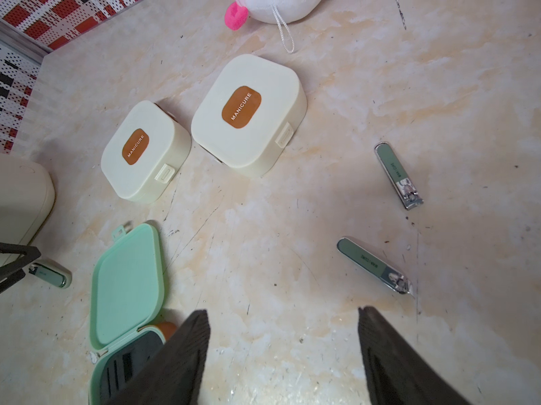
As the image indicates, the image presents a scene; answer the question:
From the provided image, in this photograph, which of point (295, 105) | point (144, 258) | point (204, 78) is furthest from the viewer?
point (204, 78)

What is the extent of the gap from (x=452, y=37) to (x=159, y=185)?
33.4 centimetres

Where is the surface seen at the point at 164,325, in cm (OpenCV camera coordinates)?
(-10.6, 11.5, 23.4)

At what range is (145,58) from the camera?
405 mm

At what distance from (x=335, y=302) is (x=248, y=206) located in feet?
0.389

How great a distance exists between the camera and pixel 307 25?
0.880 feet

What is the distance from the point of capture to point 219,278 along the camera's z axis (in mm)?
231

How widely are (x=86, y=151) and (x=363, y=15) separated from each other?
46.2cm

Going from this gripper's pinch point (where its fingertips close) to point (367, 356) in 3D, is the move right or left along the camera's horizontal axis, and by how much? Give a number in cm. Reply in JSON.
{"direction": "right", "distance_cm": 3.3}

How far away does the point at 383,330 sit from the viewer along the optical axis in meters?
0.082

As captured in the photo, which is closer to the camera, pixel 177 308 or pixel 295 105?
pixel 295 105

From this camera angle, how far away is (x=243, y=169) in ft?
0.724

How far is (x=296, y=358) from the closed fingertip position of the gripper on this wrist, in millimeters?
111

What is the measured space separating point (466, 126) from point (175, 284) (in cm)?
30.4

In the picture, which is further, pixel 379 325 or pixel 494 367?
pixel 494 367

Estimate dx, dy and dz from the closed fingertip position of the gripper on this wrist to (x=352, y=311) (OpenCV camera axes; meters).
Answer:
(0.059, 0.029, 0.079)

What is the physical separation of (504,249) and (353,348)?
121mm

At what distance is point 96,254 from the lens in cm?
32.0

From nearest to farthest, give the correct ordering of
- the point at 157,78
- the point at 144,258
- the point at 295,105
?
the point at 295,105
the point at 144,258
the point at 157,78

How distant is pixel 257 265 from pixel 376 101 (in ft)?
0.598

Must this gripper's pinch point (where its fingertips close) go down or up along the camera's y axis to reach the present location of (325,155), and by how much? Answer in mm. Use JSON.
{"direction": "up", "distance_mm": 92}

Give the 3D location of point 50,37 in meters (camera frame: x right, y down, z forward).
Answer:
(-0.552, -0.387, 0.587)

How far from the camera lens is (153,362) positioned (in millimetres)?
71

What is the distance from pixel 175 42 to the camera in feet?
1.242

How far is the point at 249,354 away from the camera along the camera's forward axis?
19.9 centimetres

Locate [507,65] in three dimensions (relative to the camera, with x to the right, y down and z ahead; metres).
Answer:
(0.188, -0.101, 0.171)

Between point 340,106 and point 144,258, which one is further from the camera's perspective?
point 144,258
